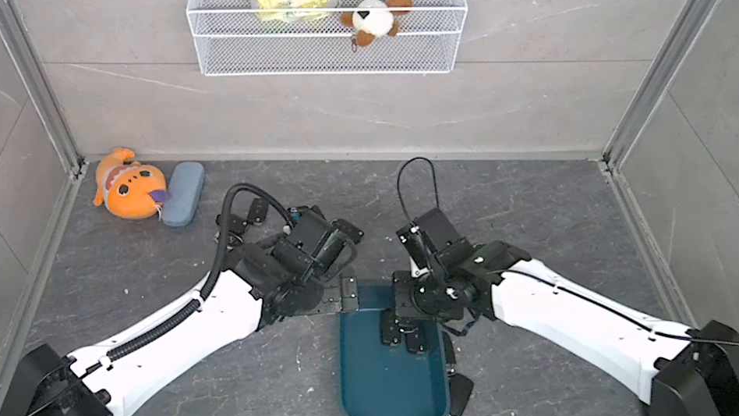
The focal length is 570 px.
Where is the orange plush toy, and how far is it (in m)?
(128, 187), 1.070 m
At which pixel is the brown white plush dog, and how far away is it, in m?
(370, 19), 0.872 m
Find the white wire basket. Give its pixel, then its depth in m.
(365, 21), 0.873 m
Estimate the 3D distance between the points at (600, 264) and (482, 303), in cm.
55.9
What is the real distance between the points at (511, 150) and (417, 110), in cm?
24.8
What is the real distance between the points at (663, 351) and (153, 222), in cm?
87.8
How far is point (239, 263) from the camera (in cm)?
59.2
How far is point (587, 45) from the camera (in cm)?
105.9
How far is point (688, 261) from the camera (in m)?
1.109
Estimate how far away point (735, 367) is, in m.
0.463
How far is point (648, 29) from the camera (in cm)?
103.7
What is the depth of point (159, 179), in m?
1.125
